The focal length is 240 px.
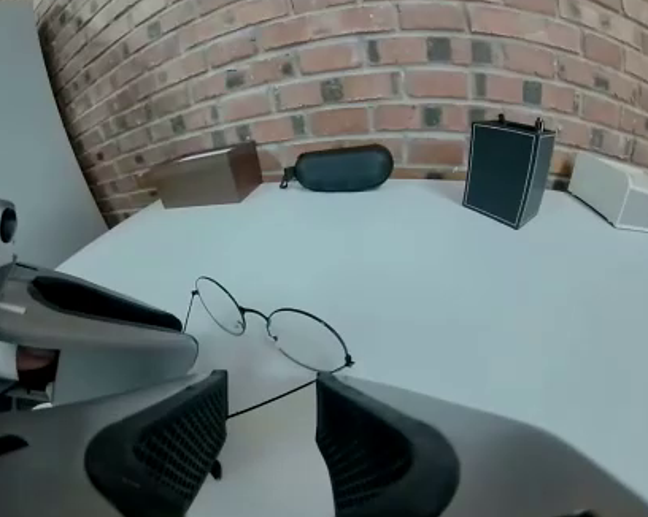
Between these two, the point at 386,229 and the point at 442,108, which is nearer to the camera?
the point at 386,229

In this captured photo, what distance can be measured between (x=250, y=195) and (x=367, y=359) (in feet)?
1.243

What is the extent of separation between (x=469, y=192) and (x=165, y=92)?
624 millimetres

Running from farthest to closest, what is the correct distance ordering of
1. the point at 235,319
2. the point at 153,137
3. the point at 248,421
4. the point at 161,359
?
the point at 153,137 > the point at 235,319 > the point at 248,421 > the point at 161,359

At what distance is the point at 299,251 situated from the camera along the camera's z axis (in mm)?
272

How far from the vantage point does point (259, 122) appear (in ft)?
1.422

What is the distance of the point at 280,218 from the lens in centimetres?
34.5

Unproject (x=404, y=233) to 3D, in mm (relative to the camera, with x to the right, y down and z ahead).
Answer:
(95, -29, 287)

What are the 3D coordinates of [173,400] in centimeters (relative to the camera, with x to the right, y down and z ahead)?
(-4.8, 4.9, 6.3)

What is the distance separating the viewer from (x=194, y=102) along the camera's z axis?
1.356ft

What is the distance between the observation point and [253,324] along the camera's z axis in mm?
190

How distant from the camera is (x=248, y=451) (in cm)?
11.2

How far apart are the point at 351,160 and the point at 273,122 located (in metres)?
0.192

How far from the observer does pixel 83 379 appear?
53 mm

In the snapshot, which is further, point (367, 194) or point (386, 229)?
point (367, 194)

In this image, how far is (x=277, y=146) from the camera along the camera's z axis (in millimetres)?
460

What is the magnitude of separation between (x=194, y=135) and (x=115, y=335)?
54.5cm
